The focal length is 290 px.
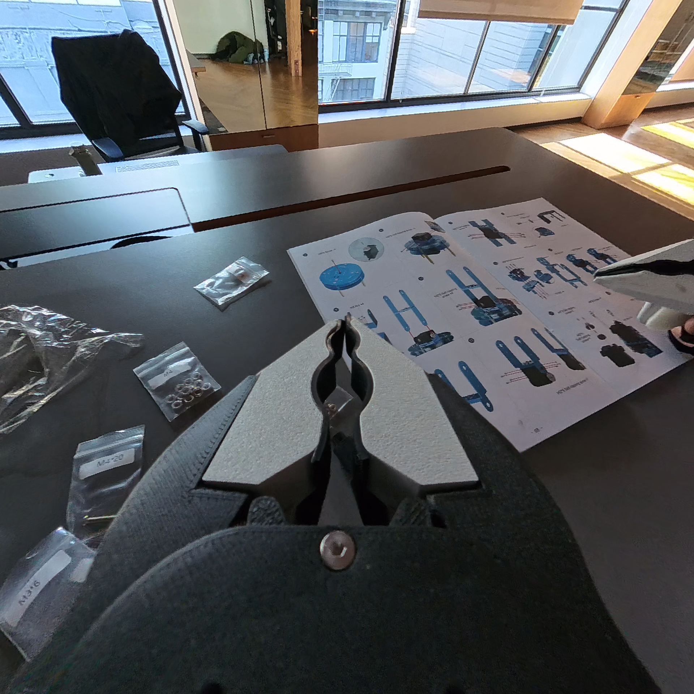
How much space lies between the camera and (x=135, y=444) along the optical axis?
19.5 centimetres

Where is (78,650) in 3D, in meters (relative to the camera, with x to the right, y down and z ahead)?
(-0.038, 0.043, 0.041)

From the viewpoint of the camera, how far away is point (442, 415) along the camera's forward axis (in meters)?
0.08

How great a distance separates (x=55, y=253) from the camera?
0.30 m

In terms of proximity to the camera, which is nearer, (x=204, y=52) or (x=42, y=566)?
(x=42, y=566)

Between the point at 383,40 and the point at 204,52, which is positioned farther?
the point at 383,40

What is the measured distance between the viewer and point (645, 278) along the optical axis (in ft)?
0.71

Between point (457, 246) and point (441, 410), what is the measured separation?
12.28 inches

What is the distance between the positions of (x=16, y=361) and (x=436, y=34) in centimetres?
459.3

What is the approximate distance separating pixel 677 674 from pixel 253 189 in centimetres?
55.4

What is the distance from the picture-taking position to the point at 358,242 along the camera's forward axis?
13.39 inches

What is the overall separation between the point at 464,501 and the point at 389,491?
0.02 metres

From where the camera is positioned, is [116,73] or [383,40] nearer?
[116,73]

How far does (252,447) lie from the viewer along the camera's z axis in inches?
2.86

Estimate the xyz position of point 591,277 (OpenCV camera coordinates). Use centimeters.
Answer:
(29.2, -8.4, 34.8)

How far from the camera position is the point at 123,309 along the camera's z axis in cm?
26.4

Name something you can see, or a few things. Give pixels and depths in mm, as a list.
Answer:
- open instruction booklet [488,319]: 276 mm
- black chair [112,86]: 1705 mm
- dark table [244,338]: 257 mm

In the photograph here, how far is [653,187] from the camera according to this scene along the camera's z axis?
3223 millimetres
